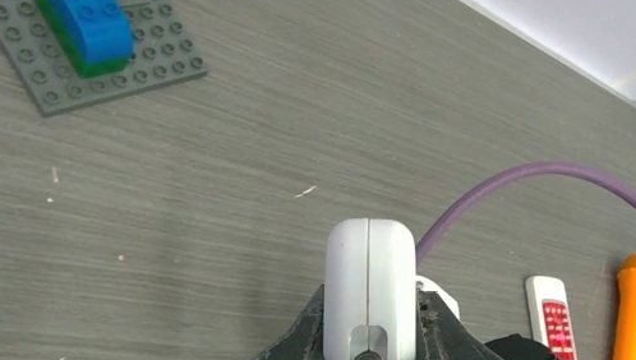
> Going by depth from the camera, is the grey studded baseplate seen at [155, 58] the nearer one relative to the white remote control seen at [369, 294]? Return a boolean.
false
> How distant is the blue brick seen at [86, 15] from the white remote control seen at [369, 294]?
35.1 cm
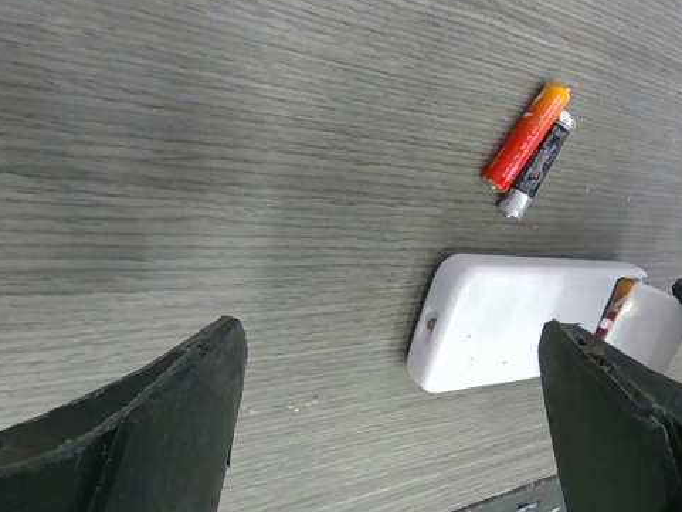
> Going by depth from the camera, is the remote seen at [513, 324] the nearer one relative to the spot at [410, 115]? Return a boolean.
false
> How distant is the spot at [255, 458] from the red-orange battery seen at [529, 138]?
14.9 cm
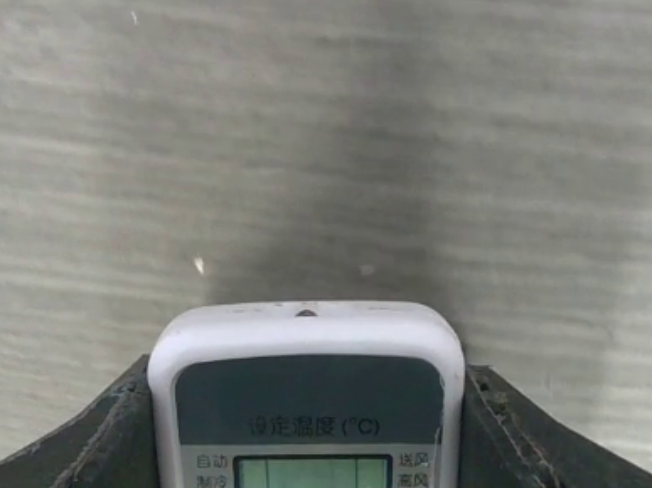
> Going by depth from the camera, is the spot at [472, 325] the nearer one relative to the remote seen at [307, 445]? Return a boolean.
false
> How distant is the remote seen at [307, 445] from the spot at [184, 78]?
7.7 cm
